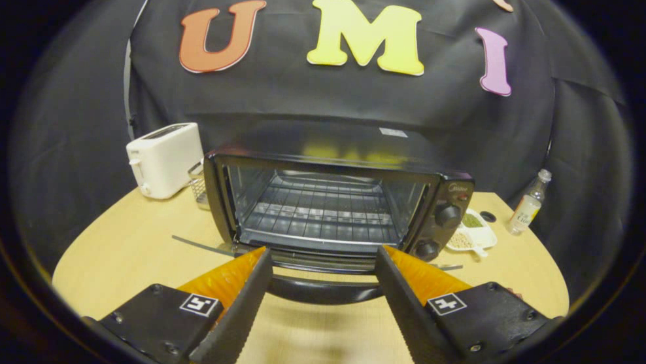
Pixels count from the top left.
Which one is closer to the lens, the toaster oven at <332, 194> or point <215, 277>, in this image? Format: JSON
Answer: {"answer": "point <215, 277>"}
So how far away from us is the white divided dish at <476, 234> in this picture, in cm? Format: JSON
Answer: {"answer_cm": 35.1}
Tell me the distance between point <350, 69> and the white toaster at <163, 159>. I need it in cm. Format: JSON
Answer: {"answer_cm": 56.9}
